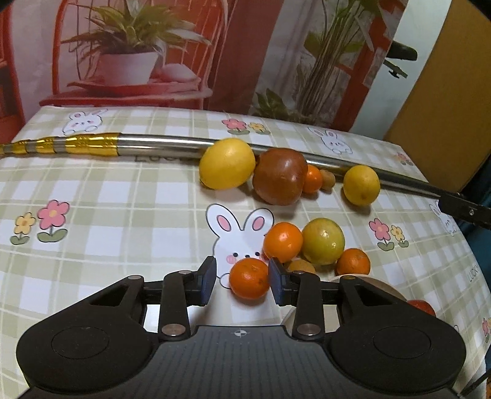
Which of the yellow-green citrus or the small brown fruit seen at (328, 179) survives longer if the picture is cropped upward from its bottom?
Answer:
the small brown fruit
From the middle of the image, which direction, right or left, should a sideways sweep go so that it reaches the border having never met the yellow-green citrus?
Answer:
left
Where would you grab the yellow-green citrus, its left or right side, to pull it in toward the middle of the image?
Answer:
left
